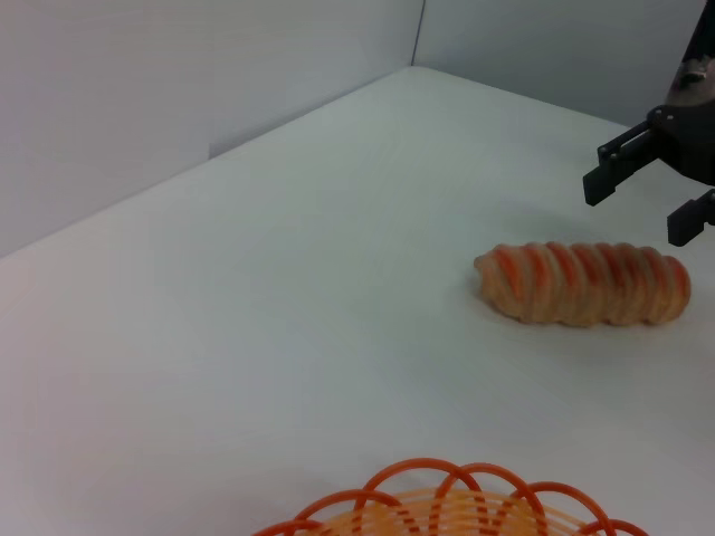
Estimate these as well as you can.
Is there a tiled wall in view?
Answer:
No.
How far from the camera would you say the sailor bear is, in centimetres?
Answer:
Not visible.
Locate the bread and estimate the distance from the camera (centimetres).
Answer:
(581, 285), 41.0 cm
